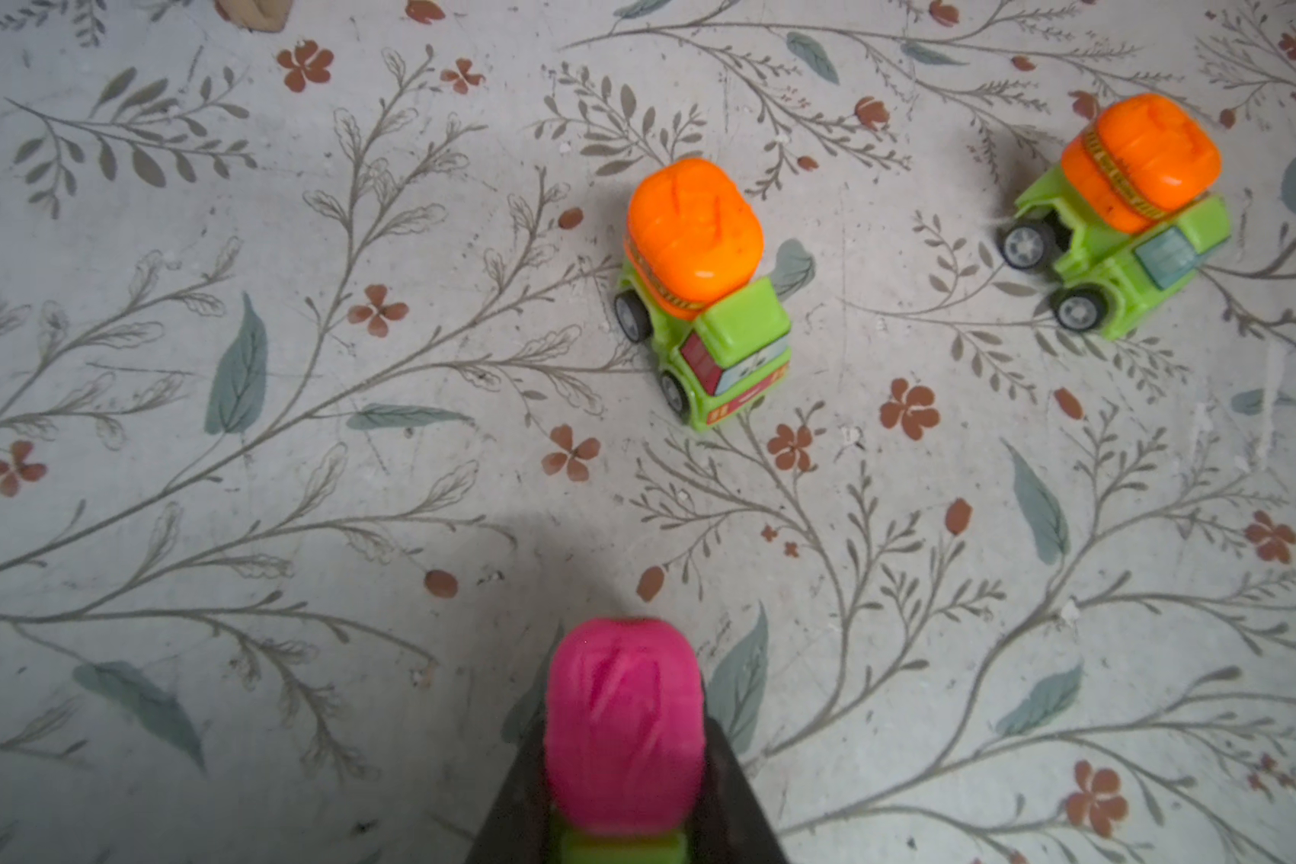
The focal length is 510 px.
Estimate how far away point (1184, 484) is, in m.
0.14
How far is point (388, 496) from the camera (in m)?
0.12
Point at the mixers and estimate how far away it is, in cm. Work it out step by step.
Pixel: (697, 291)
Endpoints: (639, 187), (758, 395)
Size in pixels = √((758 - 639)² + (395 - 187)²) = 240 px
Real size ≈ 5.3 cm
Depth = focal length · real size / size in pixels = 510 · 5.3 / 240 = 11.3 cm
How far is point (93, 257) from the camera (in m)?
0.13
